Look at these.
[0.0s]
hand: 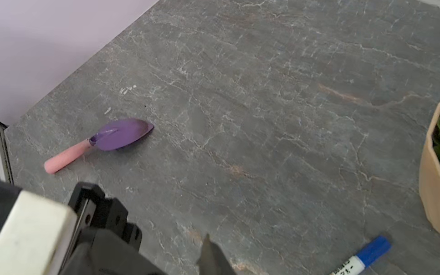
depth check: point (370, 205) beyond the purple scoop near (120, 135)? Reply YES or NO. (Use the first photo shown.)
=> NO
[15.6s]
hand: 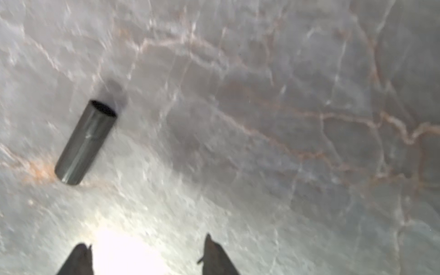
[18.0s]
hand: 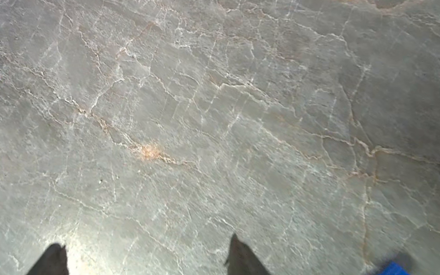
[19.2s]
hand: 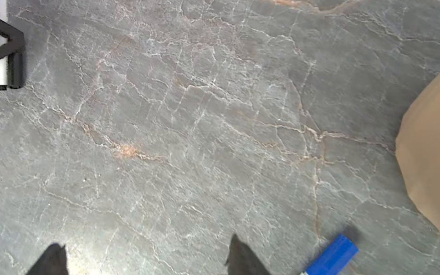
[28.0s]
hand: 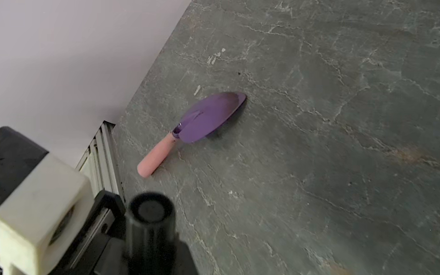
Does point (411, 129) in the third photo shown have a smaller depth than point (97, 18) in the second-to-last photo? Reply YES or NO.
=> YES
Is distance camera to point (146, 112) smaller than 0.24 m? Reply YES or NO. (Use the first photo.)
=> NO
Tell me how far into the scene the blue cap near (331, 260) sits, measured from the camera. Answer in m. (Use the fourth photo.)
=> 0.233
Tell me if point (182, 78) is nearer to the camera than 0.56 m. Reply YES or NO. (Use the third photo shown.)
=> YES
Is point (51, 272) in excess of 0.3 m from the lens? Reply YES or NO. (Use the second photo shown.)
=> NO
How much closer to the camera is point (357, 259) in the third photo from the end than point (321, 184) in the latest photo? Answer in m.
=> 0.082
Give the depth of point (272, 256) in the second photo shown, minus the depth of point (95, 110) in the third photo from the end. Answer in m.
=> -0.104
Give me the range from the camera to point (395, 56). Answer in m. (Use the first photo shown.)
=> 0.482
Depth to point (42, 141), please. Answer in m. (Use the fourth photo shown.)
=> 0.269
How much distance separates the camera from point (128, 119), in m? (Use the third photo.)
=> 0.243
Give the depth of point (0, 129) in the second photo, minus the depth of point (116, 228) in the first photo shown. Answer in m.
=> -0.077
